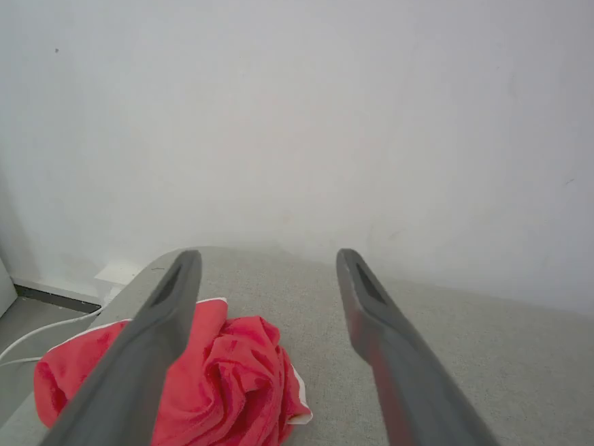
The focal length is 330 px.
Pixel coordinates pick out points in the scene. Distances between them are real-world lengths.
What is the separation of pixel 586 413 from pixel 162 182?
1.975ft

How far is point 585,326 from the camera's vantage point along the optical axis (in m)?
0.387

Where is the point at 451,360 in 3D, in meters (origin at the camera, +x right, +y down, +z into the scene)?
(0.141, 0.125, 0.315)

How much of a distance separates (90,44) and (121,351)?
577 mm

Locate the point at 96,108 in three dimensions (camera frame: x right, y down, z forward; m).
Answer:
(-0.331, -0.189, 0.529)

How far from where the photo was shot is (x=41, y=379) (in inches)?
9.40

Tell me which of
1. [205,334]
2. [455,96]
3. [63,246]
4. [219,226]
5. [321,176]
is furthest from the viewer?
[63,246]

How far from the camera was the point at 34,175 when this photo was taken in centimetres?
62.5

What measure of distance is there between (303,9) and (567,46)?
0.312 metres

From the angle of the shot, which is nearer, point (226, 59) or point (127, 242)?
point (226, 59)

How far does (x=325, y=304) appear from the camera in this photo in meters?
0.373

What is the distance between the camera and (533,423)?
10.46 inches

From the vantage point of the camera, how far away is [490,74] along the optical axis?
40.8 centimetres

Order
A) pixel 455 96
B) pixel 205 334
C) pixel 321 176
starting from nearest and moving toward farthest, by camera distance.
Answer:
pixel 205 334
pixel 455 96
pixel 321 176

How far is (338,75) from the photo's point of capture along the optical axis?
44.0 cm

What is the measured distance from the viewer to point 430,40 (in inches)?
15.78

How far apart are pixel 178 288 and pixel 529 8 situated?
1.575ft

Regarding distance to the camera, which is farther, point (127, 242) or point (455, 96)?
point (127, 242)

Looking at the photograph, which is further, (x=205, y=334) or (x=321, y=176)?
(x=321, y=176)

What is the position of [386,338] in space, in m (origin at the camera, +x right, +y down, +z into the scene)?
(0.019, 0.025, 0.073)

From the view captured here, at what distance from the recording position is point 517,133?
1.431 ft

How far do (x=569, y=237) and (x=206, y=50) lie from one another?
584 millimetres

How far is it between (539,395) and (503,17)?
0.392 meters
